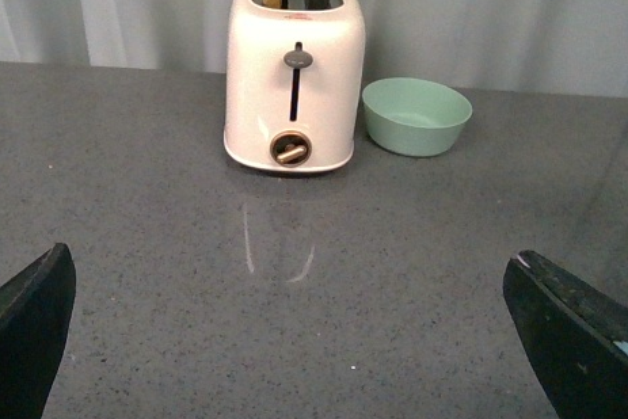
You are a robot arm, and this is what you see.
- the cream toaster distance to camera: 46.2 centimetres
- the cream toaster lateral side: Right
